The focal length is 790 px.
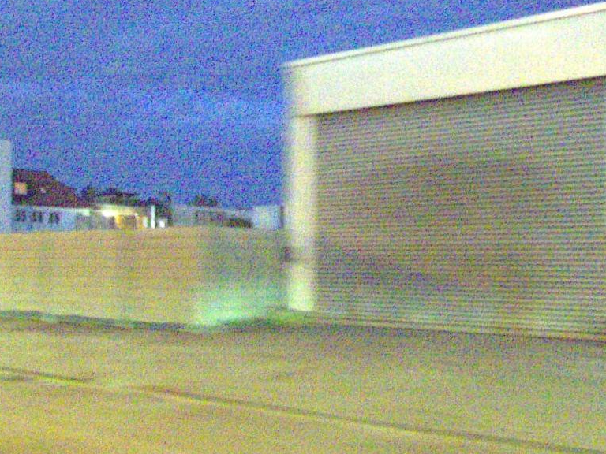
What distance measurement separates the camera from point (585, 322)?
46.6 ft

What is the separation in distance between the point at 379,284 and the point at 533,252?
9.96 feet

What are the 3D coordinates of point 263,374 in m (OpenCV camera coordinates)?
(-0.58, 2.04, 11.19)

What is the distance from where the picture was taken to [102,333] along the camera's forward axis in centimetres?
1709

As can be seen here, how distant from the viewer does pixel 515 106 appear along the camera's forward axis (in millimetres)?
15027

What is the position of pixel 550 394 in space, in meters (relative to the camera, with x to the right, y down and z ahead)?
(2.78, 1.86, 9.43)

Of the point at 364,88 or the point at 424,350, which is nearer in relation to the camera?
the point at 424,350

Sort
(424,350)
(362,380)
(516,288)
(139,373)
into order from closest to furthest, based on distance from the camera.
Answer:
(362,380) → (139,373) → (424,350) → (516,288)

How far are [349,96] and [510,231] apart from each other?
430 centimetres

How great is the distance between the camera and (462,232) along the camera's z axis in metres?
15.3

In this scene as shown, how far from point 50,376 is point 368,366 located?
466cm

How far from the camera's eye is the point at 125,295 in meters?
16.2

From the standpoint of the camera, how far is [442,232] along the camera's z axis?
51.1ft

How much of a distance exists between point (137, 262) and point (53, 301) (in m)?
2.85

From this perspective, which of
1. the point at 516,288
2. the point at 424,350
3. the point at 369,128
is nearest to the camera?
the point at 424,350

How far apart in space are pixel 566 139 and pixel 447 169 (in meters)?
2.17

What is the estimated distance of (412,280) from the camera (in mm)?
15863

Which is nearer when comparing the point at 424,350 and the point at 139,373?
the point at 139,373

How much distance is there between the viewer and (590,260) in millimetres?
14256

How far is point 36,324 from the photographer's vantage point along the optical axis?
1941cm

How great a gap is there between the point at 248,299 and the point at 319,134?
3817 millimetres

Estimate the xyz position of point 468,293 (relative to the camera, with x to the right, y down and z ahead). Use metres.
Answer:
(3.03, 1.22, 15.29)

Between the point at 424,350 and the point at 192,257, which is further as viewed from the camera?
the point at 192,257
